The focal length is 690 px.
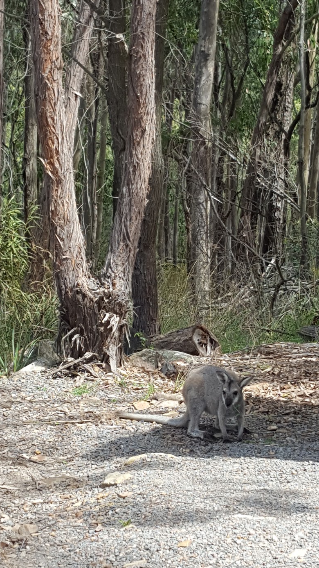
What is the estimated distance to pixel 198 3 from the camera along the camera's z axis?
20.2 meters

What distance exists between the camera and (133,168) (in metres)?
9.01

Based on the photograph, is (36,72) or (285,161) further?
(285,161)

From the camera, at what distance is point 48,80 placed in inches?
332

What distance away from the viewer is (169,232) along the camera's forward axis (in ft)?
111

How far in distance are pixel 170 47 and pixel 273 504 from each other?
1091 centimetres

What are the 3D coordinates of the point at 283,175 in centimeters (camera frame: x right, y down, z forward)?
(245, -214, 1365)

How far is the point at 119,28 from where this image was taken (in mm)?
10690

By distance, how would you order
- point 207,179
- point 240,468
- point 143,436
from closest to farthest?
1. point 240,468
2. point 143,436
3. point 207,179

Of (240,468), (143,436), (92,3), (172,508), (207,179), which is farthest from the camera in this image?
(207,179)

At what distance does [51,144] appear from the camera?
338 inches

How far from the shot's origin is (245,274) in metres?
13.1

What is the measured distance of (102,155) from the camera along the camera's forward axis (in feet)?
92.4

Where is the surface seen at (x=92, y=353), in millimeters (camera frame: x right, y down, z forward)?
(-835, 860, 8646)

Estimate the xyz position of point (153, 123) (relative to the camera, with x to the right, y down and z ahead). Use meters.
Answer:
(-0.07, -2.10, 9.12)

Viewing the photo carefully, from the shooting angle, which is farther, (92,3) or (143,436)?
(92,3)

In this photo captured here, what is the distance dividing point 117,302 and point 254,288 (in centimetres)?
468

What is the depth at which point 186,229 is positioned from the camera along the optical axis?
15.4 m

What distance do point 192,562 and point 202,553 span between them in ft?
0.38

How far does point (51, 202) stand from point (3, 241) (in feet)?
8.38

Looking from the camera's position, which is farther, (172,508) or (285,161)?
(285,161)

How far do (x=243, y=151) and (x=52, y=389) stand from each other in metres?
7.70

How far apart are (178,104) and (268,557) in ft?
57.7
